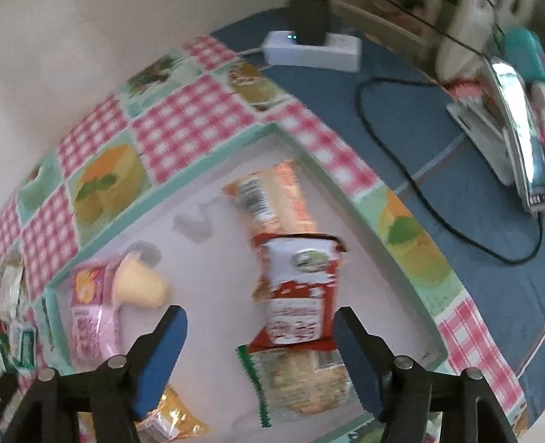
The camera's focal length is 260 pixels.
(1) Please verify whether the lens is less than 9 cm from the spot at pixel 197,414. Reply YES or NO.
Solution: NO
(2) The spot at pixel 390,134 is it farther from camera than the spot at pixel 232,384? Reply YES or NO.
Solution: YES
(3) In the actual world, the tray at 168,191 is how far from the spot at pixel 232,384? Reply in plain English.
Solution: The distance from the tray at 168,191 to the spot at pixel 232,384 is 16.7 cm.
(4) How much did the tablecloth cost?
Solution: The photo can't tell me what the tablecloth cost.
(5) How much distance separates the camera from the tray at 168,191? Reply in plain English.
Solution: The distance between the lens and the tray at 168,191 is 21.4 cm.
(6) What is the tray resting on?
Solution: The tray is on a patterned, partly checked tablecloth.
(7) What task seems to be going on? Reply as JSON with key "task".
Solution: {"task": "picking up or placing small packaged items in a tray"}
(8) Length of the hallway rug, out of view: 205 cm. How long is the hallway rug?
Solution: The hallway rug is 205 cm long.
